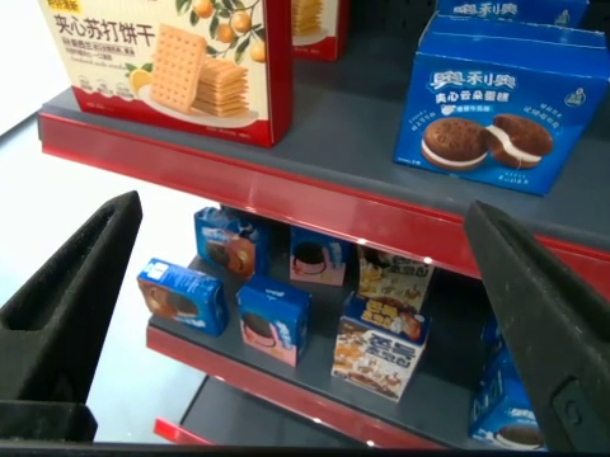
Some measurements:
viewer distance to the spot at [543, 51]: 27.7 centimeters
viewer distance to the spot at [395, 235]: 32.4 centimeters
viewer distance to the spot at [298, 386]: 63.1 centimeters
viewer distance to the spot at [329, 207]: 33.5 centimeters
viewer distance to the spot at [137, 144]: 37.2 centimeters
